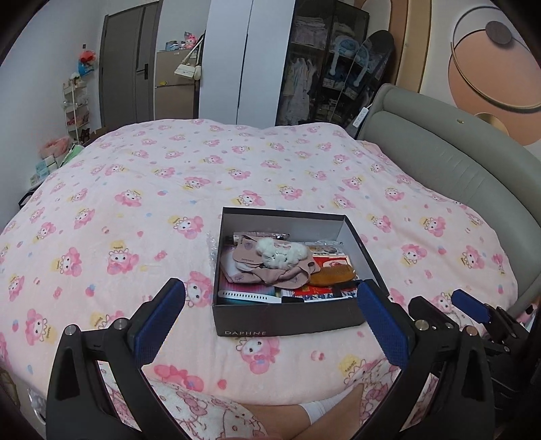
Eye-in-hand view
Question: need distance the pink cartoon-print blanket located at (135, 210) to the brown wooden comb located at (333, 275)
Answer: The vector from the pink cartoon-print blanket located at (135, 210) to the brown wooden comb located at (333, 275) has a length of 531 millimeters.

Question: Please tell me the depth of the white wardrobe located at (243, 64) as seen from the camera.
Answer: The camera sees the white wardrobe located at (243, 64) at a depth of 1506 millimeters.

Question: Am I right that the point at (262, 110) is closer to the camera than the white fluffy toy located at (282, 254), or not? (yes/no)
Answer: No.

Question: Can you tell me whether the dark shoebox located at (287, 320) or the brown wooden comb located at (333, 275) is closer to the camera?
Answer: Of the dark shoebox located at (287, 320) and the brown wooden comb located at (333, 275), the one in front from the camera's view is the dark shoebox.

